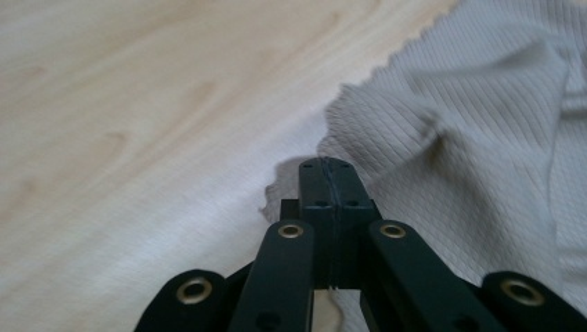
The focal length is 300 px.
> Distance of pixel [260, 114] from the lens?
148 mm
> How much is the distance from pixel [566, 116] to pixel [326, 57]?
115 mm
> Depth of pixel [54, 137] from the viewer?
142 mm
